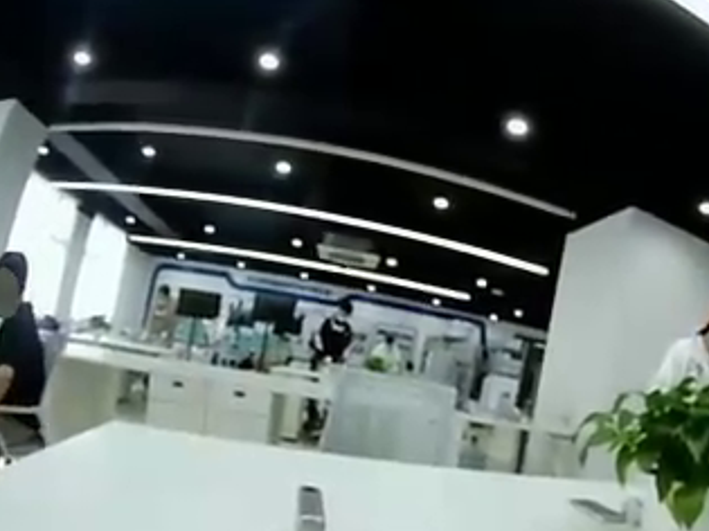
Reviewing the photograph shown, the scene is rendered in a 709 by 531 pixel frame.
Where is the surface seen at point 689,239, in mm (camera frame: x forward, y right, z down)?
(2807, 2325, -322)

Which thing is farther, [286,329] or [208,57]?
[286,329]

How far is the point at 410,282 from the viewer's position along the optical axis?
5340 millimetres

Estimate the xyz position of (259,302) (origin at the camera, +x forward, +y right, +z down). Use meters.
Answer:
(5.543, -1.118, 0.376)

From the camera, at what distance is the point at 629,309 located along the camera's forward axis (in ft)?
8.832

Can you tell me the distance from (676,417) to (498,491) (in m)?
0.451

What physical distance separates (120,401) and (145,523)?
3065mm

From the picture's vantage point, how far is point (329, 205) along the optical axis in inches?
199.60

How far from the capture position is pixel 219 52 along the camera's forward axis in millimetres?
2895

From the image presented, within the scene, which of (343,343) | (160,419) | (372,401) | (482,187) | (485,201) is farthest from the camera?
(343,343)

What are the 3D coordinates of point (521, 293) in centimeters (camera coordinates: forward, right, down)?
(496.3, 180.7, 28.7)

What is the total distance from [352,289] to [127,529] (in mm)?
5067

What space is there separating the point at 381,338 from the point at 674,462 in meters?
4.757

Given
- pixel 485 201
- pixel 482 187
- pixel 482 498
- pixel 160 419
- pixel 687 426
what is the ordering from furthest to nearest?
pixel 485 201, pixel 482 187, pixel 160 419, pixel 482 498, pixel 687 426

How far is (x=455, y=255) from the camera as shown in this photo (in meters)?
5.137

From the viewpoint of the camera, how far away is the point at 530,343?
466.6 cm

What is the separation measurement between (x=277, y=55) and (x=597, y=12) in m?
1.614

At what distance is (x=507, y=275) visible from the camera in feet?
16.536

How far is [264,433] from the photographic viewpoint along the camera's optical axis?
2.443 metres

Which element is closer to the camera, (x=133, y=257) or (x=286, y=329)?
(x=286, y=329)

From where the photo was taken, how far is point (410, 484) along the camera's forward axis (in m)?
0.889

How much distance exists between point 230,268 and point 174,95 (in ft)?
9.723

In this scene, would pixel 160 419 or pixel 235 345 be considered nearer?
pixel 160 419
